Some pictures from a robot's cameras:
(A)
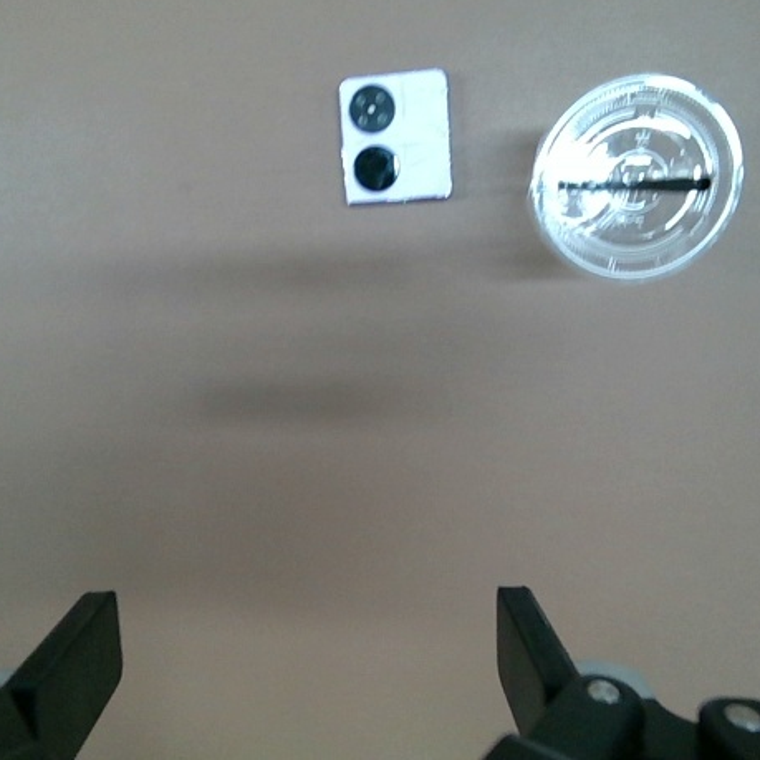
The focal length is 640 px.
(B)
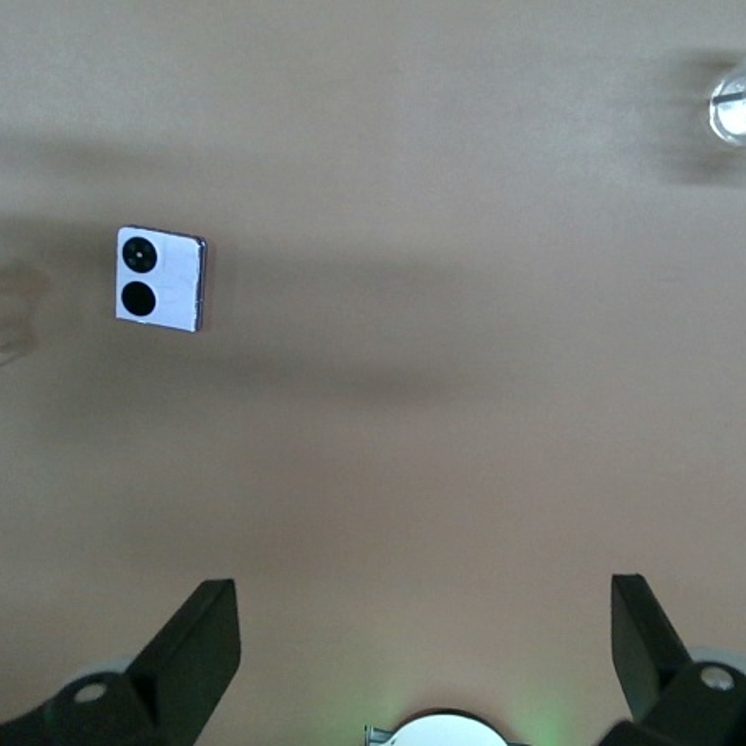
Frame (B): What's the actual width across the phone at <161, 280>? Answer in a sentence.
The width of the phone at <161, 280> is 7.9 cm.
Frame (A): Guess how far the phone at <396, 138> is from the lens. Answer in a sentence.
The scene depth at the phone at <396, 138> is 44.7 cm.
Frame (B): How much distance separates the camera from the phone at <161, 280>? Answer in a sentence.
The phone at <161, 280> sits 55.8 cm from the camera.
